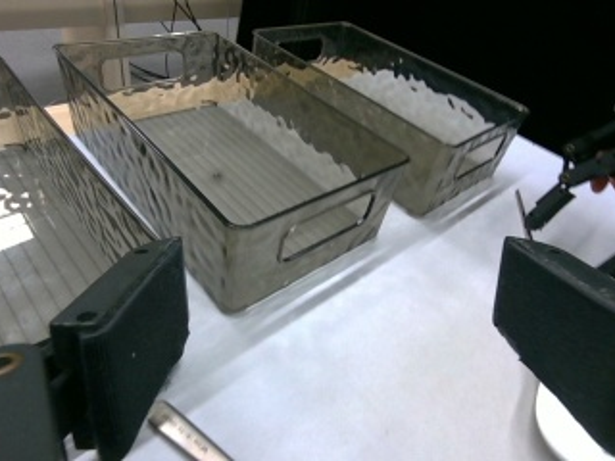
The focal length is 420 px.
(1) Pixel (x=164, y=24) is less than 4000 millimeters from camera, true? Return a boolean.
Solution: true
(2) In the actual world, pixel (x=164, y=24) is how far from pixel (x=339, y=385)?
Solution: roughly 1712 millimeters
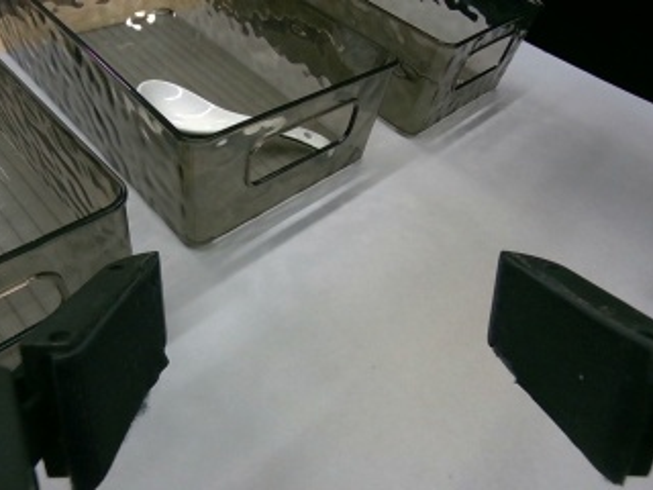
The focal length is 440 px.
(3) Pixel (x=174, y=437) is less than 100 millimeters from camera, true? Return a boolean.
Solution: false
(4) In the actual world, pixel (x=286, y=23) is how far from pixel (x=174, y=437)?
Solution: roughly 278 millimeters
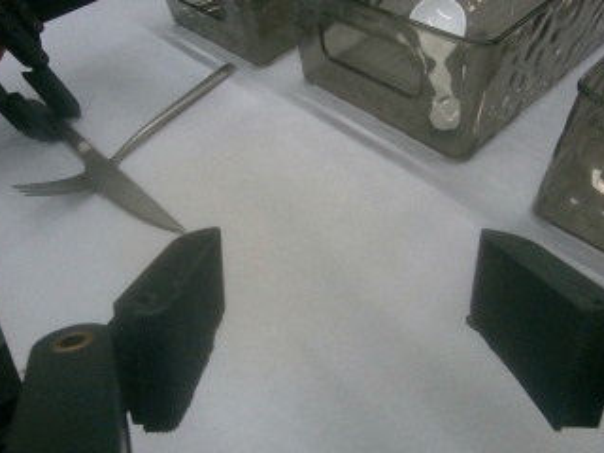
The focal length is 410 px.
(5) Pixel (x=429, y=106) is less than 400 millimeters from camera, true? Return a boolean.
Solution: true
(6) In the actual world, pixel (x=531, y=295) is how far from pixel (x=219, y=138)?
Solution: roughly 251 millimeters
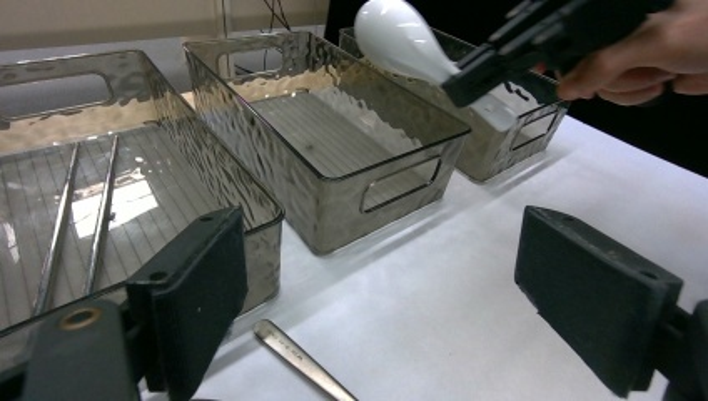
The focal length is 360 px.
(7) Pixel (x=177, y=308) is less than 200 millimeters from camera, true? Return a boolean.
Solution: true
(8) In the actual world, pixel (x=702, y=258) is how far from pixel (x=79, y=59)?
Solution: roughly 590 millimeters
